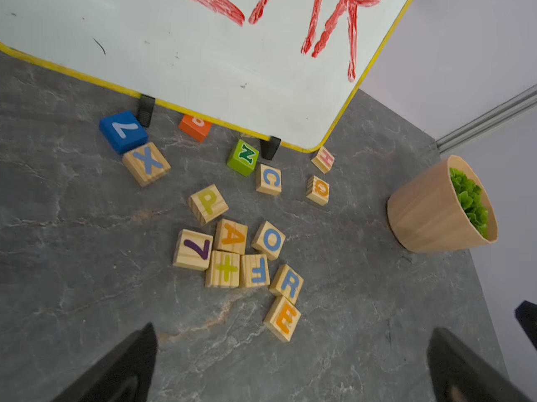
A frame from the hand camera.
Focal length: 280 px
Give the along-axis distance from the fingertip plane to the plant pot at (430, 223). -> 29.1 cm
Give the along-axis distance from the fingertip plane to the block at (126, 135). -> 18.9 cm
Give the along-axis distance from the fingertip plane to the whiteboard at (120, 14). -> 20.8 cm
